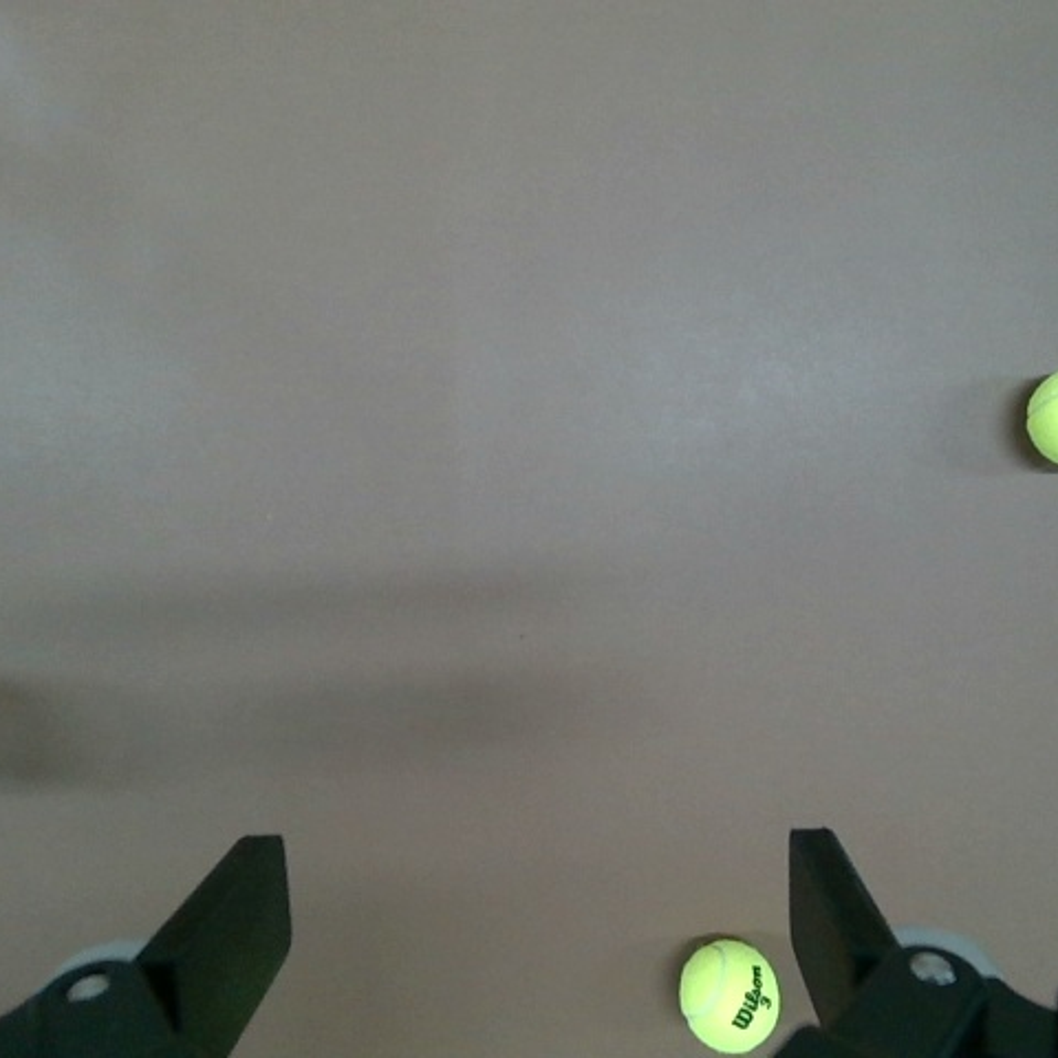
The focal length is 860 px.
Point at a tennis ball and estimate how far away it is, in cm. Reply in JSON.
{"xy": [730, 992], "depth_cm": 56.3}
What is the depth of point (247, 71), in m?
0.565
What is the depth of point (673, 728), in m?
0.603
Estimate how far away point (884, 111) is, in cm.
56.0
